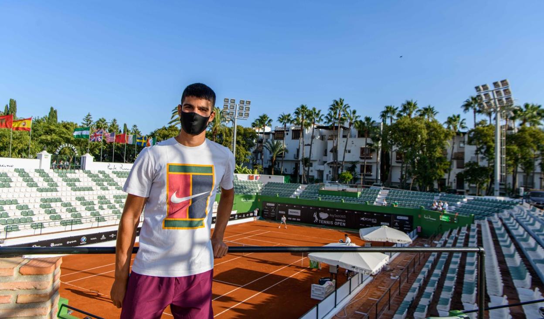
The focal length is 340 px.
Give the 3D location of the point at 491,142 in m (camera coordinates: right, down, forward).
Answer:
(28.83, -2.20, 45.09)

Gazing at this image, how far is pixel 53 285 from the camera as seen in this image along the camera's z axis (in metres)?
2.75

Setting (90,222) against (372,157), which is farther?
(372,157)

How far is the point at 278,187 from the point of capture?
43906mm

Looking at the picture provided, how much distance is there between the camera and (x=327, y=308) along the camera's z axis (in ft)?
43.1

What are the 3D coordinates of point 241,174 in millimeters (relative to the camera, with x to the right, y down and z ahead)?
(-3984, 2006, 44500)

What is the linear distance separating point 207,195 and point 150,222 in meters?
0.42

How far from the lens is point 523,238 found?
17.5 m

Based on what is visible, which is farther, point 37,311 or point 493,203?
point 493,203

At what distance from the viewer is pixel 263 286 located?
56.0 ft

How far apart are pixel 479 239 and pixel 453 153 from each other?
40.2m

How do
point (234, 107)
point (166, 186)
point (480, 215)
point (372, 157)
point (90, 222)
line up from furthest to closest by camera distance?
point (372, 157), point (234, 107), point (480, 215), point (90, 222), point (166, 186)

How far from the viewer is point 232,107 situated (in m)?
41.7

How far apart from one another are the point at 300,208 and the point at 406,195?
11.1 m

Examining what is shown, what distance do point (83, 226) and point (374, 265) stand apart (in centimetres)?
1930

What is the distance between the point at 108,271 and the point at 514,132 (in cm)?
5370

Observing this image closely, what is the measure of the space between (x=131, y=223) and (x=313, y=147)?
67.7 m

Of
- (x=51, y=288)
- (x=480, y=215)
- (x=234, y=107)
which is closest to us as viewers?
(x=51, y=288)

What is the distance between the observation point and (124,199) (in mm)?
31062

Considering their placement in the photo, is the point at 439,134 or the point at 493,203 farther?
the point at 439,134

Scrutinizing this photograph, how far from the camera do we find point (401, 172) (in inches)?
2100

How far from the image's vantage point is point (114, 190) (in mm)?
31094

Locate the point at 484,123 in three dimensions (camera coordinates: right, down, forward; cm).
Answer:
(3375, -577, 5441)
